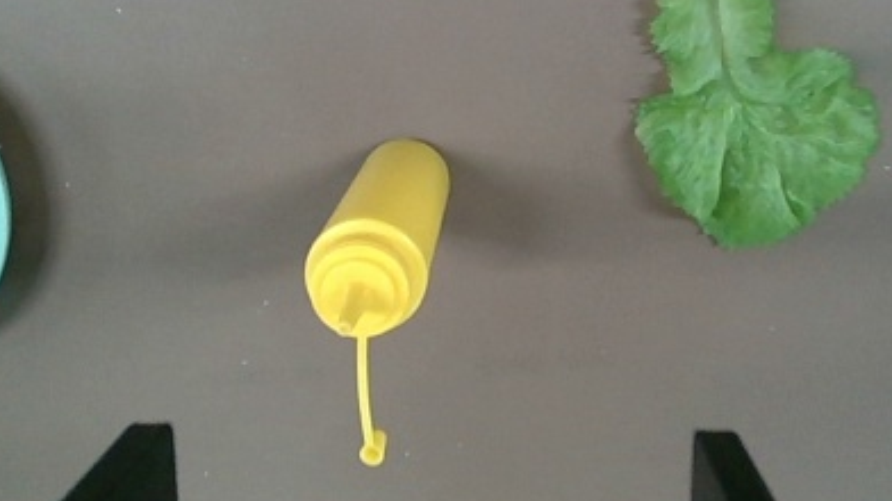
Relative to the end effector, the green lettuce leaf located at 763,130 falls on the right.
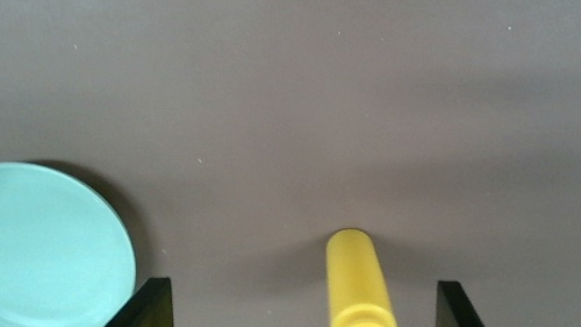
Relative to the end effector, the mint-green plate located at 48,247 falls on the left.
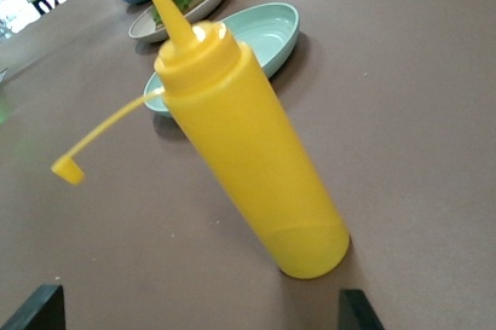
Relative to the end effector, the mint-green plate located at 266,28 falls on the right.
